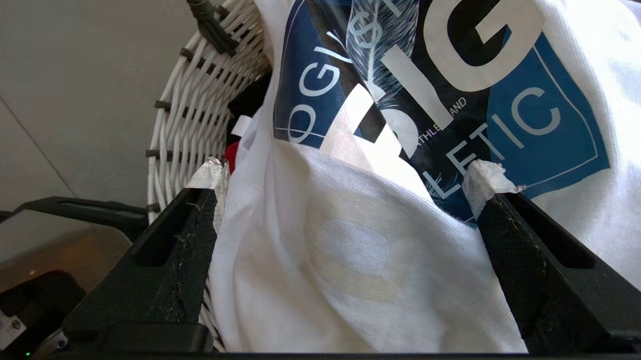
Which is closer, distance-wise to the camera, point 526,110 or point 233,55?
point 526,110

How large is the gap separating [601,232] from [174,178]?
27.6cm

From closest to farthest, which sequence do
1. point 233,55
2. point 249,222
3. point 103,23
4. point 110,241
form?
point 249,222
point 233,55
point 110,241
point 103,23

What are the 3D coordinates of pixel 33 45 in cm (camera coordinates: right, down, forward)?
(-58.8, -27.8, 66.4)

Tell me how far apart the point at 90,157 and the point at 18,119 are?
0.196 metres

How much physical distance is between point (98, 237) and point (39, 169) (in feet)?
1.577

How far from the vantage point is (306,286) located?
0.501 feet

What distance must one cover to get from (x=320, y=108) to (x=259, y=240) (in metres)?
0.081

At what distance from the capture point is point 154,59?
61.4 cm

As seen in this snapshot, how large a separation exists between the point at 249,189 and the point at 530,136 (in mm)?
152

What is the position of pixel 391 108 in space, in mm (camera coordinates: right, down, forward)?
(34, -36, 160)

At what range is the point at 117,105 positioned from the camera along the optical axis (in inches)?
25.32

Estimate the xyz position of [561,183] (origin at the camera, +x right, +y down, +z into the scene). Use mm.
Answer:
(84, 1, 114)

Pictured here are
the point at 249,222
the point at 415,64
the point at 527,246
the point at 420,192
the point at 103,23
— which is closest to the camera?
the point at 527,246

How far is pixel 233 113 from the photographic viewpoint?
30.0cm

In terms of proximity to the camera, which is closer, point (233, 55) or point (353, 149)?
point (353, 149)

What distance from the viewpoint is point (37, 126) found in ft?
2.245

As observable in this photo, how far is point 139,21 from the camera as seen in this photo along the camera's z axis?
2.004 ft

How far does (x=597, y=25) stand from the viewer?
0.119m

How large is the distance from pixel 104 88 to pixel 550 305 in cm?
77.5

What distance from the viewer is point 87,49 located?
0.641 m

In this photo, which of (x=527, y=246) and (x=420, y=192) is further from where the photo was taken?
(x=420, y=192)

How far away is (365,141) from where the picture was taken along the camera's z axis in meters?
0.116
